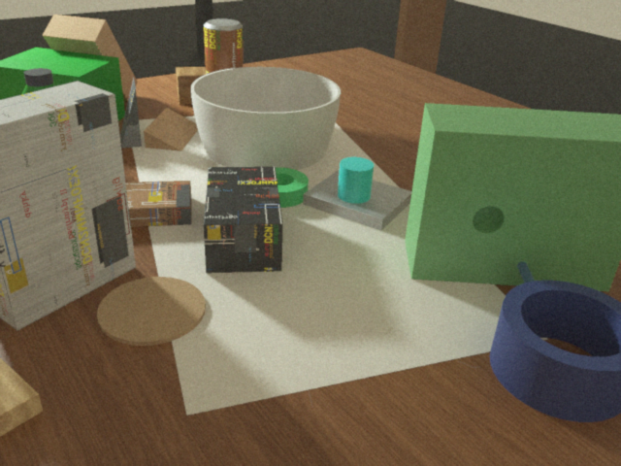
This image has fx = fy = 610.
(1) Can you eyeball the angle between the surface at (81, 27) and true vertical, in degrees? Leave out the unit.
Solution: 57
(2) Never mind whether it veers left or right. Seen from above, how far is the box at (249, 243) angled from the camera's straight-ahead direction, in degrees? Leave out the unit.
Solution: 8
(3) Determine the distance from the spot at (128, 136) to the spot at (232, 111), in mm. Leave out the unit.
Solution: 170
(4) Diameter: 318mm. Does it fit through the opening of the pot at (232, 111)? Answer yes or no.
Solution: no
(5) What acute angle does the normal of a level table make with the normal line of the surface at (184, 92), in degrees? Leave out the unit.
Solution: 90
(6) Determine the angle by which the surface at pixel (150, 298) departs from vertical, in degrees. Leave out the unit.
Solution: 90
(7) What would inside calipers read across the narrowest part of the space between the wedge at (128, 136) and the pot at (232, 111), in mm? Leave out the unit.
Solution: 68
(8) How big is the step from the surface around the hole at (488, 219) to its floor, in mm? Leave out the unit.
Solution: 15
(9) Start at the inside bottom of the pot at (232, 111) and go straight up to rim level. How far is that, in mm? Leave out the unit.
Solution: 74
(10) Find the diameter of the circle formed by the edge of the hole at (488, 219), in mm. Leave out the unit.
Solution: 27
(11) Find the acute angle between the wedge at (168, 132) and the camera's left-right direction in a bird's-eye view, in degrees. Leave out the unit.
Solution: 83
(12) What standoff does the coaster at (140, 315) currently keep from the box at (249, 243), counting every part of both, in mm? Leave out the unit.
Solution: 23
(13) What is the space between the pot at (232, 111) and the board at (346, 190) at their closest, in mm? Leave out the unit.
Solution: 44
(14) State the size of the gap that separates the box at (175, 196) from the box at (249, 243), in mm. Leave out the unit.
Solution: 18
